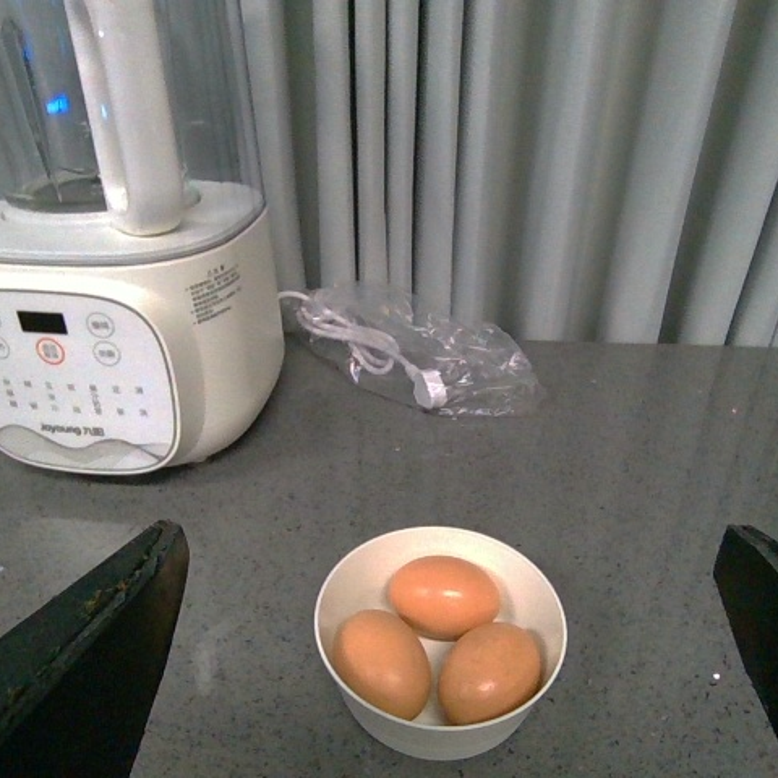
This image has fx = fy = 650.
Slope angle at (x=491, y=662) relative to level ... 5 degrees
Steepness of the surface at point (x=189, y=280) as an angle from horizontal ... 87 degrees
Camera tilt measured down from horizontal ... 30 degrees
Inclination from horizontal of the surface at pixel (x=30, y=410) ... 88 degrees
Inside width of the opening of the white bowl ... 10.8 centimetres
